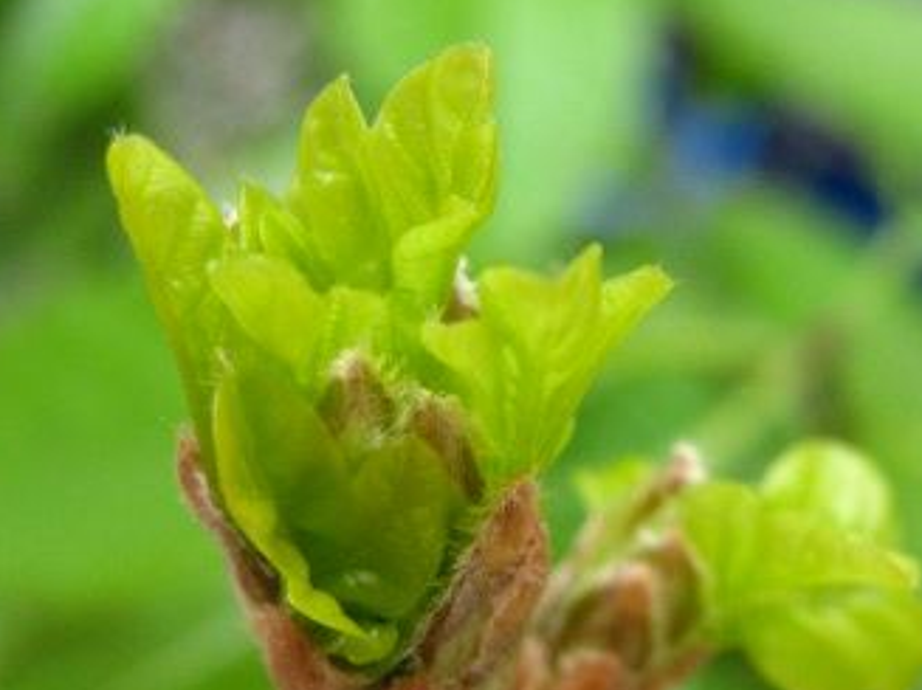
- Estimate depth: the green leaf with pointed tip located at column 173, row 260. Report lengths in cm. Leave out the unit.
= 8.2
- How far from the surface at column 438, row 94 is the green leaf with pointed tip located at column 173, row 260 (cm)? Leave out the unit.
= 0.8
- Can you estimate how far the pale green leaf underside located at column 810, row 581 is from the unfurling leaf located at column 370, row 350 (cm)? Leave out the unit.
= 1.9
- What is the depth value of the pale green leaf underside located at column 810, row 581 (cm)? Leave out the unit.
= 9.5
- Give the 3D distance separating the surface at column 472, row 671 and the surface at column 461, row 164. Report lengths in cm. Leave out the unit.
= 1.4
